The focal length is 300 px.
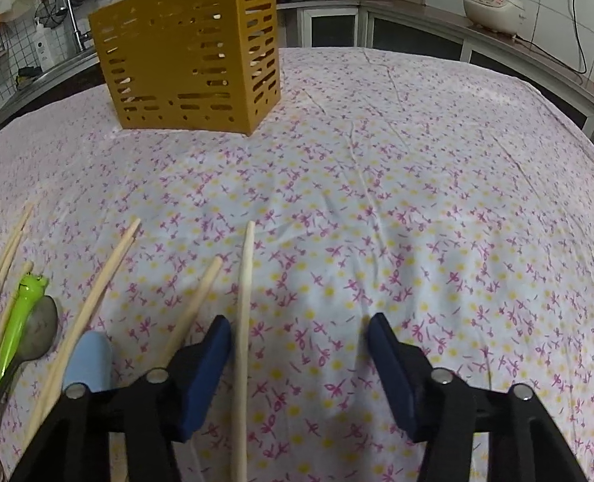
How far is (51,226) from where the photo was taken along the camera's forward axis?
164 mm

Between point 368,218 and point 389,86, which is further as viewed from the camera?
point 389,86

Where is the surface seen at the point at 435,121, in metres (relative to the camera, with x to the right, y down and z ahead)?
(0.123, -0.106, 0.226)

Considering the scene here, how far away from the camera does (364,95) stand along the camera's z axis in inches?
9.99

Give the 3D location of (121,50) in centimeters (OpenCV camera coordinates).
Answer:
(-14.7, -16.0, 17.6)

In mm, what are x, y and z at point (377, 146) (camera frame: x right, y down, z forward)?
(58, -69, 200)

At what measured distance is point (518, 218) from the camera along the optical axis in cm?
15.4

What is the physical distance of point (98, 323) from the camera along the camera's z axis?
0.122 m

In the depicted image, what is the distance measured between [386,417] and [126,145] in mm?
271

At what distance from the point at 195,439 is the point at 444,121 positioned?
287 mm

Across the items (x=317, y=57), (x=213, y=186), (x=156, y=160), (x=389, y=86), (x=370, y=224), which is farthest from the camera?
(x=317, y=57)

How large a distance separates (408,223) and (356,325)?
6.6 cm

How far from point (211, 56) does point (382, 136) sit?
0.140m

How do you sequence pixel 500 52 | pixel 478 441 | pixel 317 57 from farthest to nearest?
1. pixel 500 52
2. pixel 317 57
3. pixel 478 441

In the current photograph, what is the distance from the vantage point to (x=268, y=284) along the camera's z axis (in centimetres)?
13.5

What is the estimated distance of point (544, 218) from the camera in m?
0.155

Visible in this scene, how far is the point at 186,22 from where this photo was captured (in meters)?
0.152

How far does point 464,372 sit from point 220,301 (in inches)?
4.52

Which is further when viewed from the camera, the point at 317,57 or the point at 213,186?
the point at 317,57

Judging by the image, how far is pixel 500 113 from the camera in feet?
0.819

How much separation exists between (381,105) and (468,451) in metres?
0.263

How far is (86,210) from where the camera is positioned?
0.171 meters

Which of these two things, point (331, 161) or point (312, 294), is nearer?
point (312, 294)
